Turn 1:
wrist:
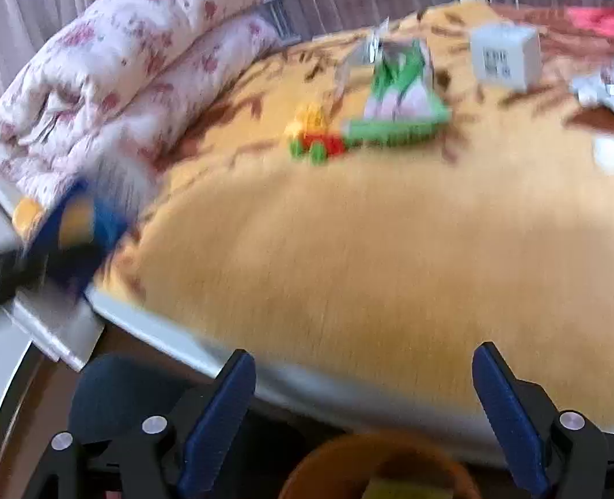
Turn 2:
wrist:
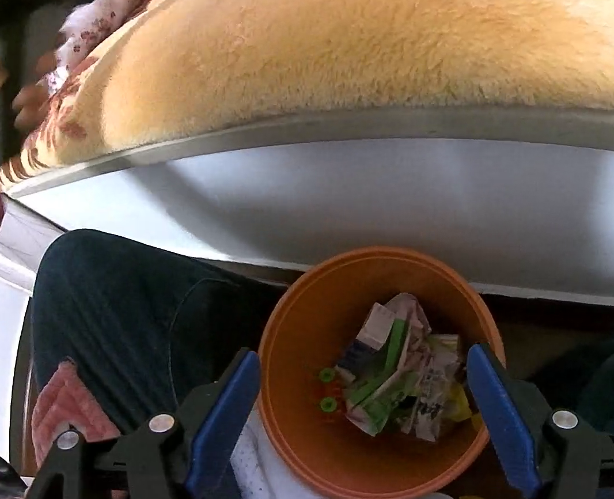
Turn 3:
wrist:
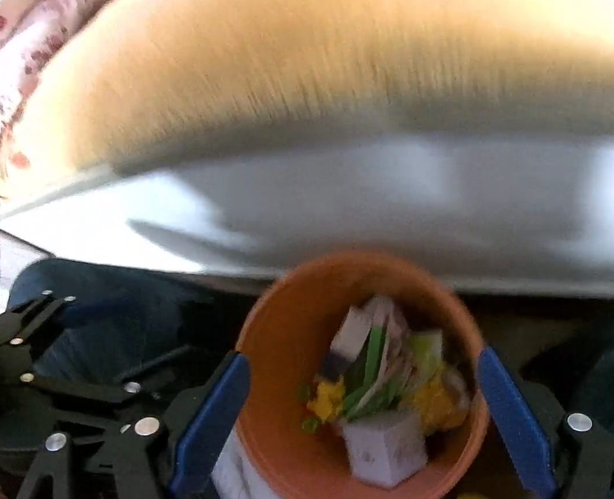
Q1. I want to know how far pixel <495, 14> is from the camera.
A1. Around 2.6 inches

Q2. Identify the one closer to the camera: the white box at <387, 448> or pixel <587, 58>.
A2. Pixel <587, 58>

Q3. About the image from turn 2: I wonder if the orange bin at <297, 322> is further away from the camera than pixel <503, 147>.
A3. Yes

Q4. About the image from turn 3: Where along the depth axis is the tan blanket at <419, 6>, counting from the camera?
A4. Around 3.0 inches

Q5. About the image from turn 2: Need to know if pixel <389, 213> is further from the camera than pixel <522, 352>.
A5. No

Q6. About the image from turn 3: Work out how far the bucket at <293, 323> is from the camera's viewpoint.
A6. Around 14.8 inches

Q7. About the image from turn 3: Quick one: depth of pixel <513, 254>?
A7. Around 11.8 inches

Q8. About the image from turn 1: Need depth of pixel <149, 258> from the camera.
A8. Around 12.1 inches

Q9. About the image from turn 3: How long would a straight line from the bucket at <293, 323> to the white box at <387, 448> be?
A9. Around 6.5 inches

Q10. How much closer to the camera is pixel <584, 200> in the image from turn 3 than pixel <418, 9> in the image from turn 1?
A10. 19.7 inches

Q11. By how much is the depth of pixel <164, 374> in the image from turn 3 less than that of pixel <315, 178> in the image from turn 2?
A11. 5.1 inches

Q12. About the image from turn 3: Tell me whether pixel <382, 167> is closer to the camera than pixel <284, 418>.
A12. Yes

